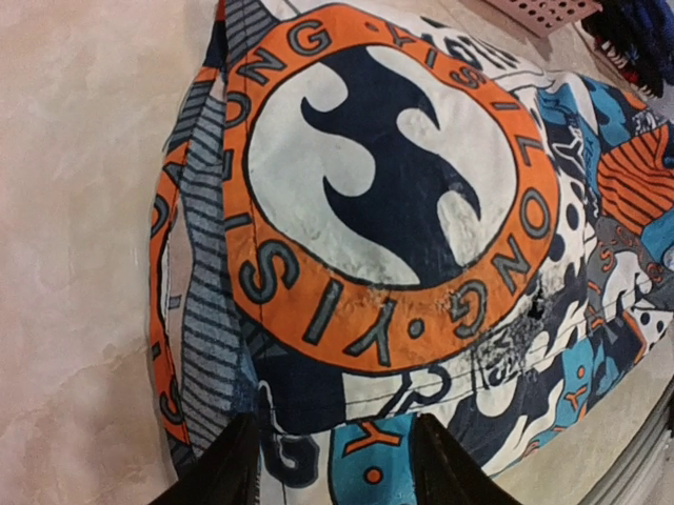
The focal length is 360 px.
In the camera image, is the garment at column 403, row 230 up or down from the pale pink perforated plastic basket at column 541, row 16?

down

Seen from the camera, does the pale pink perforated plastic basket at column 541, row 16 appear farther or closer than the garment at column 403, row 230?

farther

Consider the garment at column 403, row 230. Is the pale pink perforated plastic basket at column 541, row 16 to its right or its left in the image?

right

